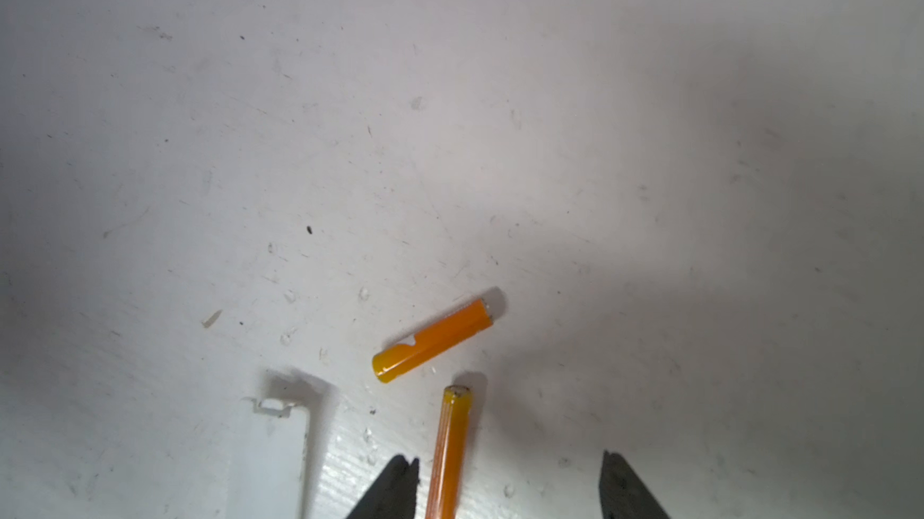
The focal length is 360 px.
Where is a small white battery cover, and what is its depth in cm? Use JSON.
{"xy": [270, 422], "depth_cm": 11.9}
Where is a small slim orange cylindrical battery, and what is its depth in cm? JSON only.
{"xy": [451, 444], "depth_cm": 12.1}
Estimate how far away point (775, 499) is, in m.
0.126
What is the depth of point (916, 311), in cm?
13.1
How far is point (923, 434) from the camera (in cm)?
12.8
